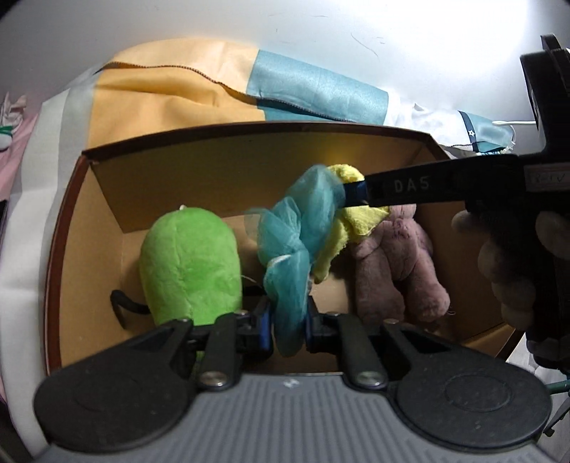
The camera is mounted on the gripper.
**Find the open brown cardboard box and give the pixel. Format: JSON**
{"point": [249, 132]}

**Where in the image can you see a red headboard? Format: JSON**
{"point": null}

